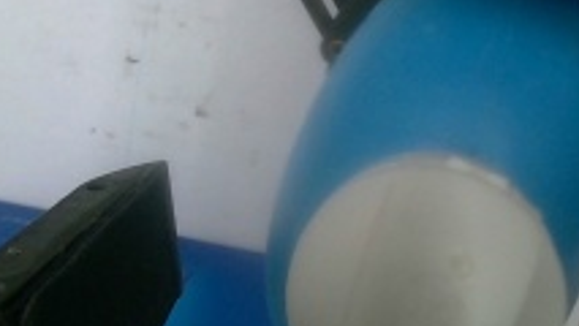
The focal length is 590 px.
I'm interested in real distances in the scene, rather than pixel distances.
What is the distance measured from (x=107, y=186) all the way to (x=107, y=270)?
0.055ft

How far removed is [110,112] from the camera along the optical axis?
1.244 ft

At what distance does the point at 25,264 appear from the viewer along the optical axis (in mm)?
74

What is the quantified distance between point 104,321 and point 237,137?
0.29m

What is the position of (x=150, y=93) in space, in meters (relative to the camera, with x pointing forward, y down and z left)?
(0.371, -0.042, 0.081)

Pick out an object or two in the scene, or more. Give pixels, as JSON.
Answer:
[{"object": "pale cap", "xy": [428, 281]}]

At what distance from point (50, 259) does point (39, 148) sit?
0.34 metres

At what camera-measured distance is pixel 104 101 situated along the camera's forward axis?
14.87 inches

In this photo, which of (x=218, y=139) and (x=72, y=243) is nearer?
(x=72, y=243)

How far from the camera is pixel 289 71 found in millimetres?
352

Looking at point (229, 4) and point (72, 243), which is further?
point (229, 4)

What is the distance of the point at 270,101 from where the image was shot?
35.9 centimetres

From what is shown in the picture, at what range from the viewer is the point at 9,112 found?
1.283ft

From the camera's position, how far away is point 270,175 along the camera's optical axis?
371 millimetres

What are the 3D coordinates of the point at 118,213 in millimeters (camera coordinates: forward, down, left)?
(85, 7, 23)

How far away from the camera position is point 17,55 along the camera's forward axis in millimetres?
381

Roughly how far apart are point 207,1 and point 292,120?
8.4 centimetres
